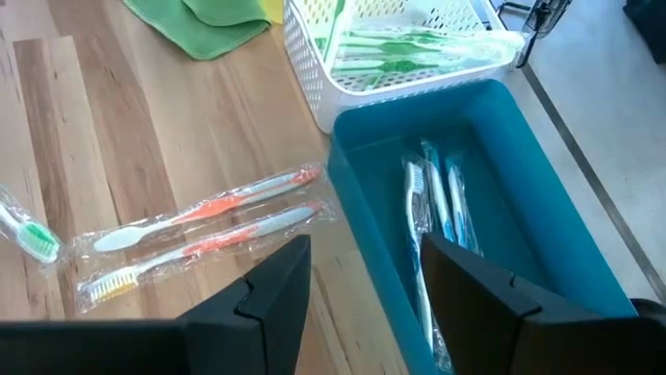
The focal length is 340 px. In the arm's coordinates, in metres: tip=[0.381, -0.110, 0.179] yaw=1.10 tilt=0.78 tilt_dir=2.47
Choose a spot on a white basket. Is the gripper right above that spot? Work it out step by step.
White basket: at (338, 97)
Spot straight below the gripper: (309, 295)
Error right in the image: about 0.008 m
Error up in the image: about 0.139 m
Image right, in the arm's axes = (cos(yaw), sin(yaw)) = (cos(1.10), sin(1.10)) = (0.454, 0.891)
Image up, in the arm's axes = (-sin(yaw), cos(yaw)) = (-0.891, 0.454)
Move = error right * image right + error up * image up = 0.008 * (0.454, 0.891) + 0.139 * (-0.891, 0.454) = (-0.120, 0.070) m
New position = tip + move = (0.381, -0.110) + (-0.120, 0.070) = (0.261, -0.040) m
Distance to move = sqrt((-0.120)^2 + 0.070^2) = 0.139 m
Lined up (within 0.02 m)? 0.139 >= 0.02, so no
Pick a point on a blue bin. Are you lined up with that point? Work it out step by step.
Blue bin: at (535, 239)
Spot straight below the gripper: (309, 295)
Error right in the image: about 0.225 m
Error up in the image: about 0.059 m
Image right, in the arm's axes = (cos(yaw), sin(yaw)) = (cos(1.10), sin(1.10)) = (0.454, 0.891)
Image up, in the arm's axes = (-sin(yaw), cos(yaw)) = (-0.891, 0.454)
Move = error right * image right + error up * image up = 0.225 * (0.454, 0.891) + 0.059 * (-0.891, 0.454) = (0.050, 0.227) m
New position = tip + move = (0.381, -0.110) + (0.050, 0.227) = (0.431, 0.117) m
Distance to move = sqrt(0.050^2 + 0.227^2) = 0.232 m
Lined up (within 0.02 m)? 0.232 >= 0.02, so no
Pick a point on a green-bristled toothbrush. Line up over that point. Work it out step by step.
Green-bristled toothbrush: at (35, 239)
Spot straight below the gripper: (309, 295)
Error right in the image: about -0.201 m
Error up in the image: about 0.033 m
Image right, in the arm's axes = (cos(yaw), sin(yaw)) = (cos(1.10), sin(1.10)) = (0.454, 0.891)
Image up, in the arm's axes = (-sin(yaw), cos(yaw)) = (-0.891, 0.454)
Move = error right * image right + error up * image up = -0.201 * (0.454, 0.891) + 0.033 * (-0.891, 0.454) = (-0.121, -0.164) m
New position = tip + move = (0.381, -0.110) + (-0.121, -0.164) = (0.260, -0.274) m
Distance to move = sqrt((-0.121)^2 + (-0.164)^2) = 0.204 m
Already lined up (within 0.02 m)? 0.204 >= 0.02, so no
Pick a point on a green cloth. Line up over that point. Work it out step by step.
Green cloth: at (209, 26)
Spot straight below the gripper: (309, 295)
Error right in the image: about -0.113 m
Error up in the image: about 0.253 m
Image right, in the arm's axes = (cos(yaw), sin(yaw)) = (cos(1.10), sin(1.10)) = (0.454, 0.891)
Image up, in the arm's axes = (-sin(yaw), cos(yaw)) = (-0.891, 0.454)
Move = error right * image right + error up * image up = -0.113 * (0.454, 0.891) + 0.253 * (-0.891, 0.454) = (-0.277, 0.014) m
New position = tip + move = (0.381, -0.110) + (-0.277, 0.014) = (0.104, -0.096) m
Distance to move = sqrt((-0.277)^2 + 0.014^2) = 0.277 m
Already lined up (within 0.02 m)? 0.277 >= 0.02, so no
